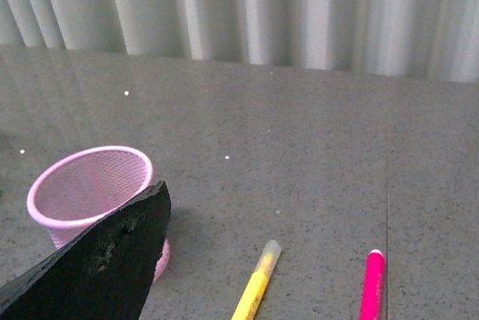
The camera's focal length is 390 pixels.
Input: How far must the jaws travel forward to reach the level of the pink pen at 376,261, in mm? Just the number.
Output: 156
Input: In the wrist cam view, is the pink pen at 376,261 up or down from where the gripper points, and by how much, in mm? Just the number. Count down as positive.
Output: 210
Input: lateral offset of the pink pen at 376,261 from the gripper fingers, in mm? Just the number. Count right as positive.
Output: 62
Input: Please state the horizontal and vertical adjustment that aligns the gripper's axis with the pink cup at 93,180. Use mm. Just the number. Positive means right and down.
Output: [-185, 150]
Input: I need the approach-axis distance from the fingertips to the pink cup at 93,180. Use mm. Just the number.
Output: 190
